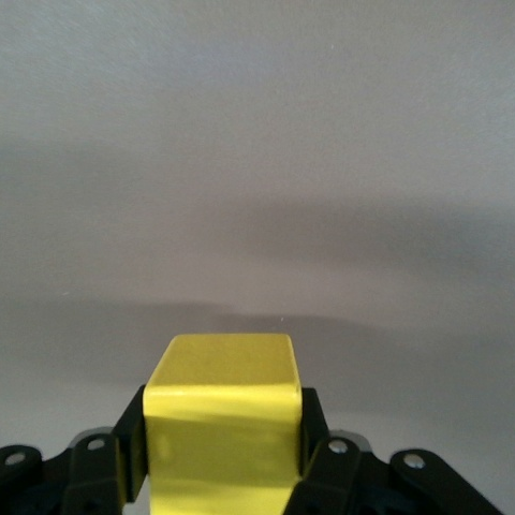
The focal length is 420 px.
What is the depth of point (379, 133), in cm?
19.2
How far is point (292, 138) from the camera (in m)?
0.193
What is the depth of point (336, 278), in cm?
21.4
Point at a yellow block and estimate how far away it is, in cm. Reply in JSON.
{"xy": [223, 392], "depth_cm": 13.5}
